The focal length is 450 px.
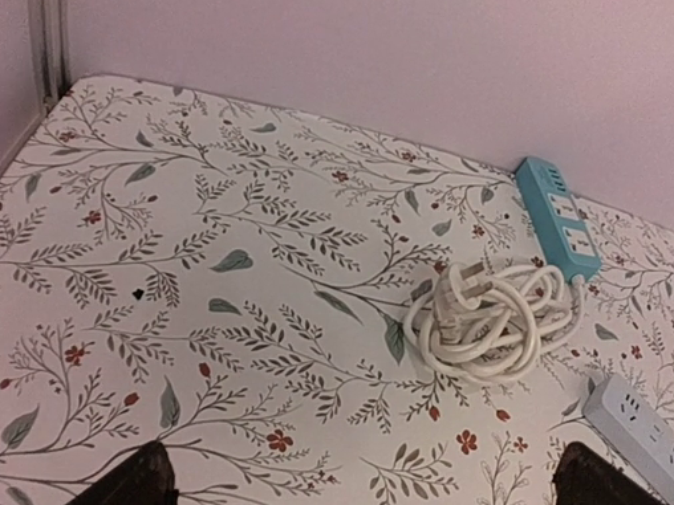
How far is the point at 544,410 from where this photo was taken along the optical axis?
315 millimetres

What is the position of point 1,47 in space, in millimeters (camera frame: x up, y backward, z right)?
(186, -311, -313)

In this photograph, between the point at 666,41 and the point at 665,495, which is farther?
the point at 666,41

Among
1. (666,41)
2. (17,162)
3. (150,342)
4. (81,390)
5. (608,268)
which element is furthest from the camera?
(608,268)

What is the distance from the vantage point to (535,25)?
372 mm

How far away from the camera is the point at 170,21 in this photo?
387 millimetres

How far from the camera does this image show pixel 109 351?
258mm

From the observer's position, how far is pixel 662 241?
53.4 centimetres

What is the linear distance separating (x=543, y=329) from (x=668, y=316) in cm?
24.4

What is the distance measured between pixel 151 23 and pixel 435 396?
0.425m

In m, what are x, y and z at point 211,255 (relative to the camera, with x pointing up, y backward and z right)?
(-0.002, -0.326, -0.093)

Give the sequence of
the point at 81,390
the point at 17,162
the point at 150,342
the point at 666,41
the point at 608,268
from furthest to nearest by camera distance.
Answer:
the point at 608,268
the point at 666,41
the point at 17,162
the point at 150,342
the point at 81,390

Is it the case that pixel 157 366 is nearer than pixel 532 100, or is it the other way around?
pixel 157 366

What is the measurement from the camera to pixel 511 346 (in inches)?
12.56

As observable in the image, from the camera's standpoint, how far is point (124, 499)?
0.073 metres

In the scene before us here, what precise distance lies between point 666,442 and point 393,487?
0.801 ft

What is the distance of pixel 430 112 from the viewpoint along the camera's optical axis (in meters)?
0.462

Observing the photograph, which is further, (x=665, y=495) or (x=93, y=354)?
(x=665, y=495)

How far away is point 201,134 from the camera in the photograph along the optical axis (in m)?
0.405

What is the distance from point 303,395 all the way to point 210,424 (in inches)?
2.45

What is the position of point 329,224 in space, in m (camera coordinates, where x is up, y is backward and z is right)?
(0.023, -0.376, -0.006)

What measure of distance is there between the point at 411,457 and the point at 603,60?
0.423 metres

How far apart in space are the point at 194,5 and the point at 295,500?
41.9 cm
